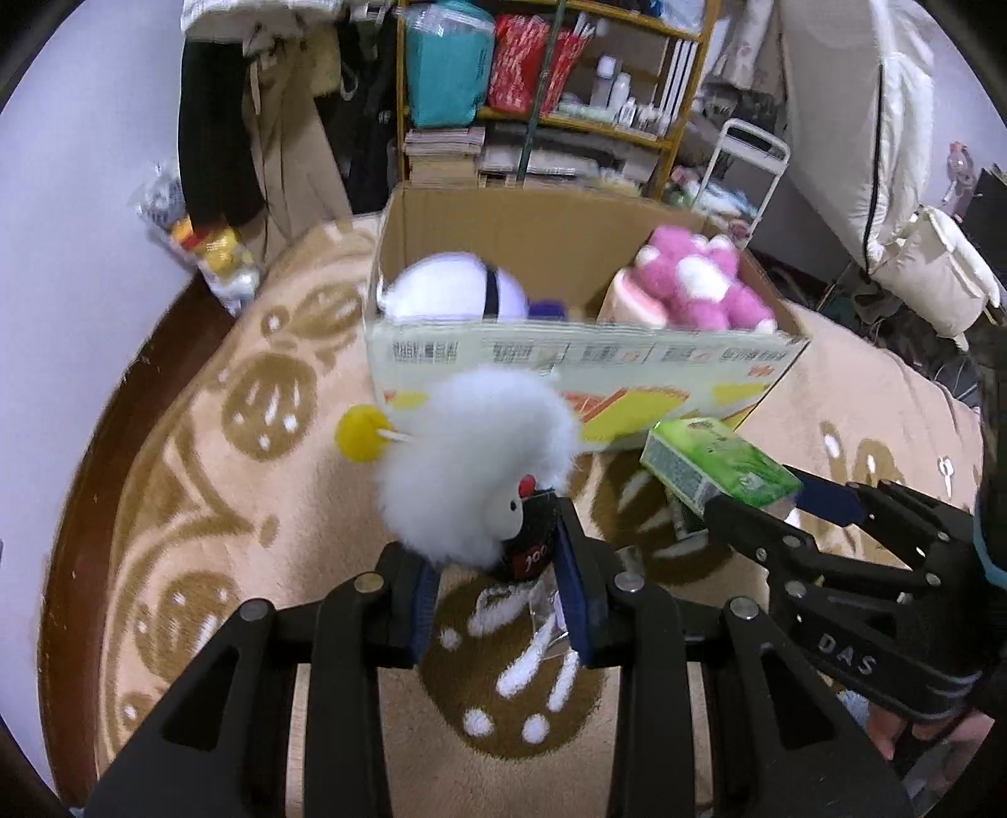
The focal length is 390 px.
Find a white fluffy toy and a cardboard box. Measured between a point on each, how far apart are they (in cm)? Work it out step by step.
White fluffy toy: pixel (473, 461), depth ≈ 8.6 cm
Cardboard box: pixel (564, 242), depth ≈ 26.6 cm
Offset across the image ≈ 14.6 cm
Depth offset = 26.6 - 8.6 = 18.0 cm
Distance = √(offset across the image² + depth offset²) = √(14.6² + 18.0²) = 23.2 cm
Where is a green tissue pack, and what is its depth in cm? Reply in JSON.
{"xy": [700, 458], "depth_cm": 15.9}
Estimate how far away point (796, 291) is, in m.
1.016
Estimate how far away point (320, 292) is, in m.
0.331
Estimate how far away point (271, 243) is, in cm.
80.4
